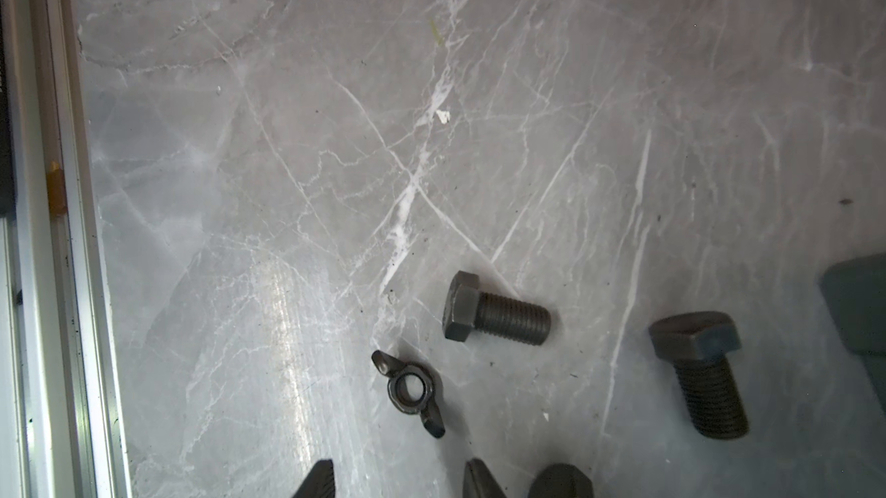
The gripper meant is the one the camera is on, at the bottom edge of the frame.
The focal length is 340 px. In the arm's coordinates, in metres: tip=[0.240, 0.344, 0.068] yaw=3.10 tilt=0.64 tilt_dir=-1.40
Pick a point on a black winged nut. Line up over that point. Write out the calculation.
Black winged nut: at (412, 392)
Going straight down, the gripper lands at: (414, 427)
Gap right in the picture ~ -0.001 m
Gap up in the picture ~ 0.014 m
Picture right, in the arm's axes = (cos(yaw), sin(yaw)) = (cos(3.10), sin(3.10)) = (-0.999, 0.042)
Picture up, in the arm's axes = (-sin(yaw), cos(yaw)) = (-0.042, -0.999)
Move = gap right * picture right + gap up * picture up = -0.001 * (-0.999, 0.042) + 0.014 * (-0.042, -0.999) = (0.000, -0.014) m
Target = tip + move = (0.240, 0.344) + (0.000, -0.014) = (0.240, 0.330) m
Length of the move = sqrt(0.000**2 + (-0.014)**2) = 0.014 m
Lined up before moving (within 0.02 m)? 0.014 < 0.02, so yes
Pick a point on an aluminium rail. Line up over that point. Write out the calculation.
Aluminium rail: at (49, 306)
Going straight down, the gripper lands at: (414, 427)
Gap right in the picture ~ -0.216 m
Gap up in the picture ~ 0.054 m
Picture right, in the arm's axes = (cos(yaw), sin(yaw)) = (cos(3.10), sin(3.10)) = (-0.999, 0.042)
Picture up, in the arm's axes = (-sin(yaw), cos(yaw)) = (-0.042, -0.999)
Move = gap right * picture right + gap up * picture up = -0.216 * (-0.999, 0.042) + 0.054 * (-0.042, -0.999) = (0.214, -0.063) m
Target = tip + move = (0.240, 0.344) + (0.214, -0.063) = (0.454, 0.281) m
Length of the move = sqrt(0.214**2 + (-0.063)**2) = 0.223 m
Lined up before moving (within 0.02 m)? 0.223 >= 0.02, so no
